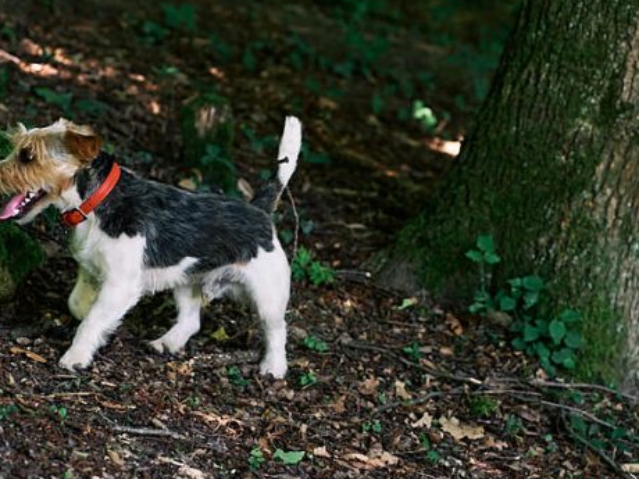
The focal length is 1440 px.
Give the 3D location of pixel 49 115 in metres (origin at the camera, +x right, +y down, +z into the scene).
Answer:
(-1.59, -0.73, 8.42)

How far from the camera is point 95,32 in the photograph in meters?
9.98

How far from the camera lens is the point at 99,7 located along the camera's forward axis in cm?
1045

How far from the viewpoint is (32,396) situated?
587cm

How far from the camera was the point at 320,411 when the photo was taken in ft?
21.7

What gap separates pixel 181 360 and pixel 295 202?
2275mm

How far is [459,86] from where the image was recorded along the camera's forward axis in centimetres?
1133

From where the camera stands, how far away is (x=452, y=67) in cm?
1171

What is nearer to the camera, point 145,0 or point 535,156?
point 535,156

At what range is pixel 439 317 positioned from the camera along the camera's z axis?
25.9ft

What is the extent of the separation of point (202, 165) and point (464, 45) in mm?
5186

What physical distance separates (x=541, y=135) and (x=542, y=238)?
1.84ft

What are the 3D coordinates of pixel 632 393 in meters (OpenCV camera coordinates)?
(1.68, 0.83, 7.75)

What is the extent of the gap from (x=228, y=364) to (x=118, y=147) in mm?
2097

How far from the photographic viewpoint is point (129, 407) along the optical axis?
19.9ft

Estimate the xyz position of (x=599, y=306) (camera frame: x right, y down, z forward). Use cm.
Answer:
(152, 36, 782)

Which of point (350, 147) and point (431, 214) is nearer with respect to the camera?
point (431, 214)

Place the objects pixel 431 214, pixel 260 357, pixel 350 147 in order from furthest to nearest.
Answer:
pixel 350 147
pixel 431 214
pixel 260 357

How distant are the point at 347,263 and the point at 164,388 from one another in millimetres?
2114

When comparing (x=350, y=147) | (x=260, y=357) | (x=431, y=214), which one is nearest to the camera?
(x=260, y=357)

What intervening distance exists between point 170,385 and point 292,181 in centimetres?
282

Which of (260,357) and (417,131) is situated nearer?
(260,357)

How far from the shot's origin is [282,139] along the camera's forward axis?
6.66m
